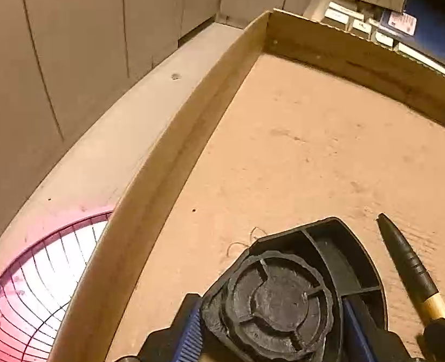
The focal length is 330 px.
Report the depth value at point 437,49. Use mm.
254mm

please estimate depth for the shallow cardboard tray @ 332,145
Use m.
0.198m

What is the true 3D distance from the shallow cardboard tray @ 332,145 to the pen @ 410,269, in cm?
9.1cm

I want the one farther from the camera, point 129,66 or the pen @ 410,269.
Point 129,66

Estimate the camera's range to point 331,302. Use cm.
10.6cm

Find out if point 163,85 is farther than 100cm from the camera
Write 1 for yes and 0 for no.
1

